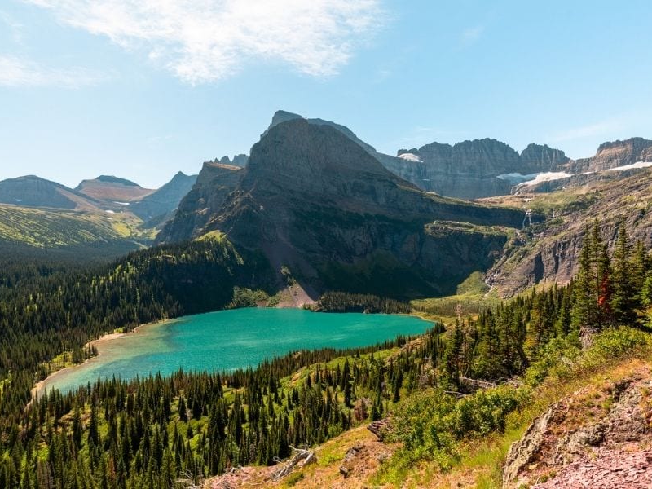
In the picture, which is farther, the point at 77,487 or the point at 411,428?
the point at 77,487

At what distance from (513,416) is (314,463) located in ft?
86.4

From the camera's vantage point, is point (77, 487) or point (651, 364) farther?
point (77, 487)

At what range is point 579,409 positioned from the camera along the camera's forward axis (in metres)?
20.1

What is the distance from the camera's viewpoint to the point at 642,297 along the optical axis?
210ft

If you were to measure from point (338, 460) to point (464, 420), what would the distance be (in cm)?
1790

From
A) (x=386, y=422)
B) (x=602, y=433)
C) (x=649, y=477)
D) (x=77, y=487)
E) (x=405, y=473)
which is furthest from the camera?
(x=77, y=487)

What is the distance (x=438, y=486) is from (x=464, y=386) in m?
53.0

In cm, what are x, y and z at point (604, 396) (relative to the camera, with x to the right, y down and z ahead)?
(1438, 782, 1998)

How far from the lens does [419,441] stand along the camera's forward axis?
35.0 meters

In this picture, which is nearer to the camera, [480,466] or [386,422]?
[480,466]

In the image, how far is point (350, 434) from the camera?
61.0 meters

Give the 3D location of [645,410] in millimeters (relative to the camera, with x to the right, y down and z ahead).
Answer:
(14166, 7334, 17129)

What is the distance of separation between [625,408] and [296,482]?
35.0m

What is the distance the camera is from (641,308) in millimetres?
64493

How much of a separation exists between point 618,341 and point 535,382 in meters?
9.68

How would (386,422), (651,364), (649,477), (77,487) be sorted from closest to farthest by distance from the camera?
(649,477)
(651,364)
(386,422)
(77,487)

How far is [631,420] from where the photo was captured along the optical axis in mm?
17331

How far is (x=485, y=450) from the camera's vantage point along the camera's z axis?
1077 inches

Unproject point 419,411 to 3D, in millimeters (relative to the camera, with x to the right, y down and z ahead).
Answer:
(10638, 18877, 44407)

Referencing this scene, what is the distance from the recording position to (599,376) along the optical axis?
81.8 feet

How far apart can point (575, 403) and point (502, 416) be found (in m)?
12.1

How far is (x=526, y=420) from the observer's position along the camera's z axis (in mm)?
28511
